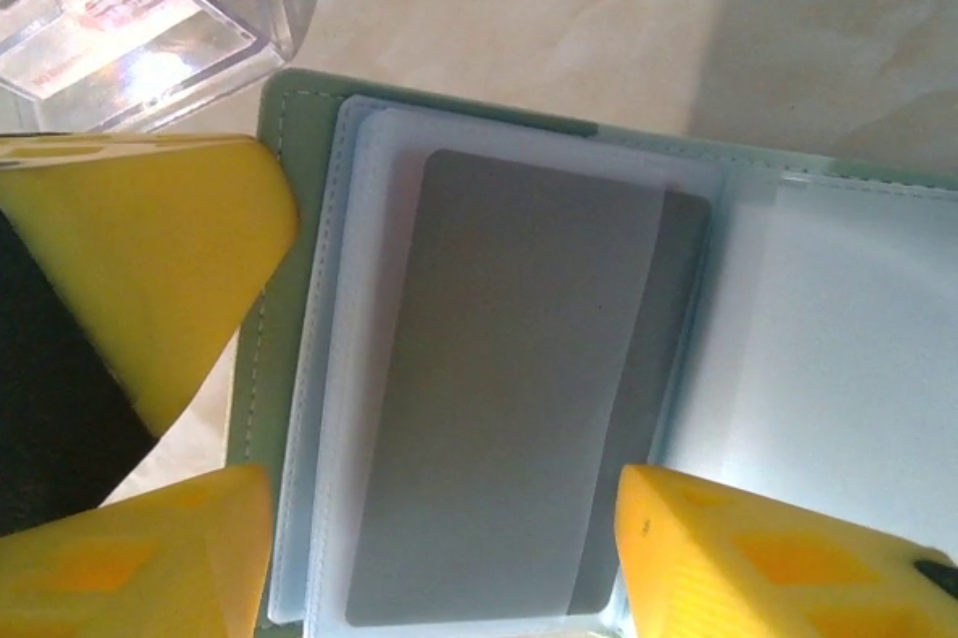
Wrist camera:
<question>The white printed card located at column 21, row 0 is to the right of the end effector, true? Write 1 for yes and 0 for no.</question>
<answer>0</answer>
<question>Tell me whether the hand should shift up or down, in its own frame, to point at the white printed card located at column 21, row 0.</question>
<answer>up</answer>
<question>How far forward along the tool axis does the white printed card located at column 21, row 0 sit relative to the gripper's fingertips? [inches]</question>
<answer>3.9 in</answer>
